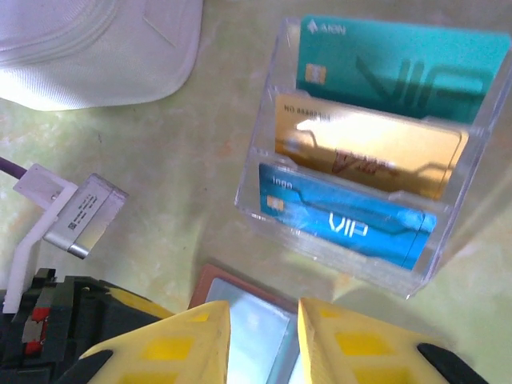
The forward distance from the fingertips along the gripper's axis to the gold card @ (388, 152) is 7cm.
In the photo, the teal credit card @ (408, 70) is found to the right of the gripper.
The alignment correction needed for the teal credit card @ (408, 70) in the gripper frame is 6cm right and 6cm up.
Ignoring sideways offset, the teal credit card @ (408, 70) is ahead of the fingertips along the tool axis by 8cm.
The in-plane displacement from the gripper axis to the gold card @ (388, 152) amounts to 6cm right and 3cm up.
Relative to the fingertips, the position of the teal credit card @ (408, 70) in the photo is higher.
